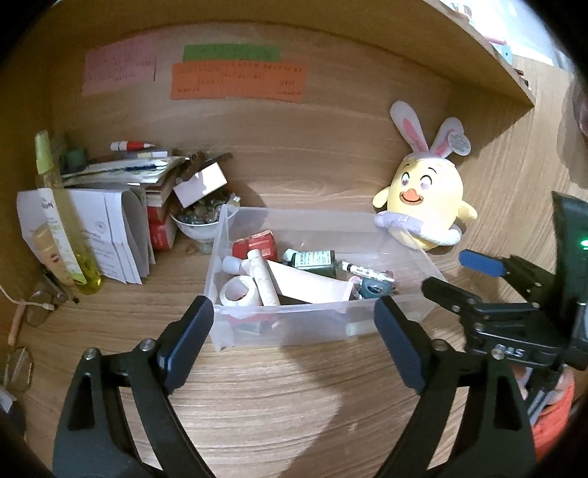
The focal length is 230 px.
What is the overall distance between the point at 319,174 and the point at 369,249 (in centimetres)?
16.1

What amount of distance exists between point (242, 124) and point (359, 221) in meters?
0.235

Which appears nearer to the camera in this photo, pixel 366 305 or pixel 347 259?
pixel 366 305

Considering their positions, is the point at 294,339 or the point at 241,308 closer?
the point at 241,308

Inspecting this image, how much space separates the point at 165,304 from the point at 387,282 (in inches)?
10.63

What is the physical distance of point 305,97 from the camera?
1.023 ft

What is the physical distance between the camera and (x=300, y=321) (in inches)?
7.25

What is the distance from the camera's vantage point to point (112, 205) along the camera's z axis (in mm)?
179

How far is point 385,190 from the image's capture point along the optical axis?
0.437m

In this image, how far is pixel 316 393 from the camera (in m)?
0.177

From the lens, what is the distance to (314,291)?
0.215 meters

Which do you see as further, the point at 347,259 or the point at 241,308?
the point at 347,259

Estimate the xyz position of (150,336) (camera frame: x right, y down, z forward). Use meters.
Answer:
(-0.157, 0.108, 0.193)

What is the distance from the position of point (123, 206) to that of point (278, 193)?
267mm

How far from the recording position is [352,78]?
30.2 centimetres

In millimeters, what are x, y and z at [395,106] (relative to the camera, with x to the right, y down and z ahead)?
(187, -240, 332)

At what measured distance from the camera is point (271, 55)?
0.843ft

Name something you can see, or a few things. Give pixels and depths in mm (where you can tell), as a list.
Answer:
- pale tube (312, 283): 218 mm
- wooden desk (279, 397): 170 mm
- red carton (257, 244)
